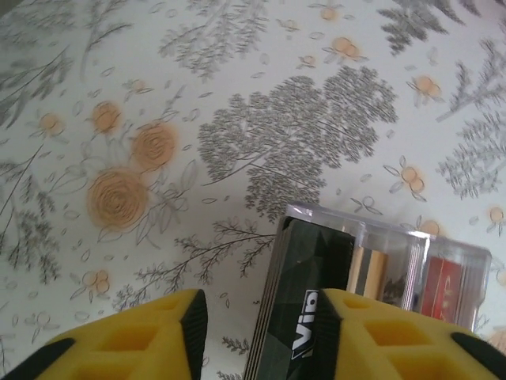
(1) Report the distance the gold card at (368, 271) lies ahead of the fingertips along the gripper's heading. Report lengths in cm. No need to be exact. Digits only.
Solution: 4
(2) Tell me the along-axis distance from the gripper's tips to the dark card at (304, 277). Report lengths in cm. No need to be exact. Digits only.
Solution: 3
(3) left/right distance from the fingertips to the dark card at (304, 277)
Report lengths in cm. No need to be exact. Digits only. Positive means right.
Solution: 2
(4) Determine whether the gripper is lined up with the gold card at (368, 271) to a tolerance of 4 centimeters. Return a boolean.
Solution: False
